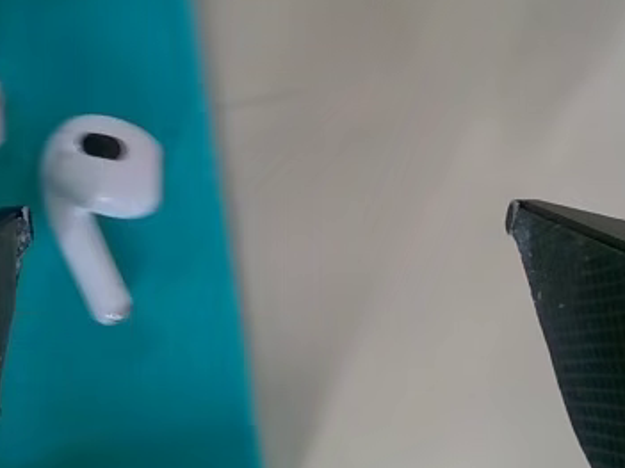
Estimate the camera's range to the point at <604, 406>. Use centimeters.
about 8.5 centimeters
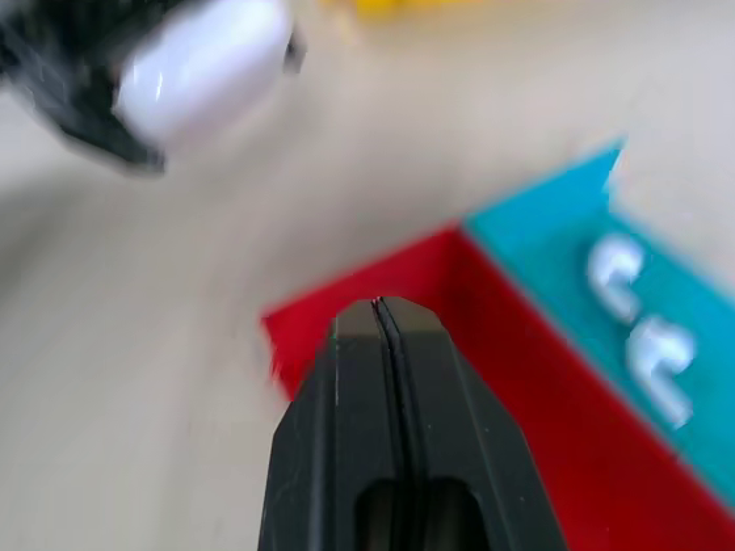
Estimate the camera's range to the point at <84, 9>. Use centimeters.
about 16.9 centimeters
